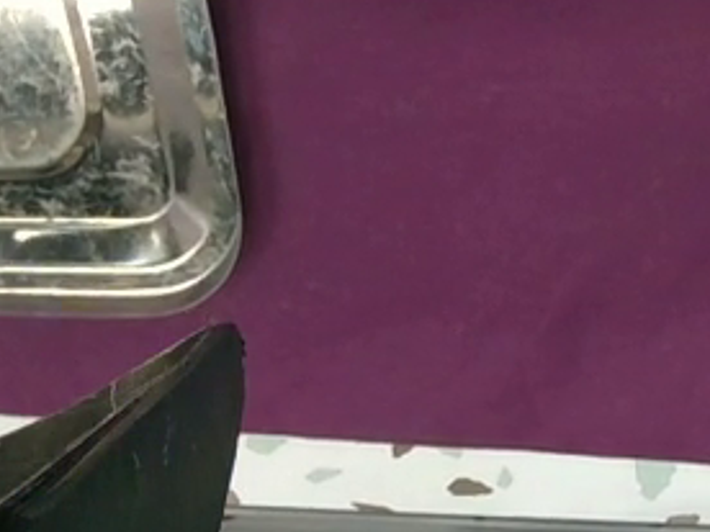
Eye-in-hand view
What distance separates the point at (171,463) from the camera?
Roughly 4.7 inches
Pick the nearer of the point at (117,399) and the point at (6,515).
The point at (6,515)
delta depth the point at (428,494) vs the point at (659,394)?
Roughly 1.6 inches
Estimate the true distance between the point at (592,111) and the point at (109,371).
Roughly 6.4 inches
Camera distance of the point at (592,111)?
Roughly 9.2 inches
How far does the point at (6,515) sit from the point at (428,494)?
Roughly 9.5 inches
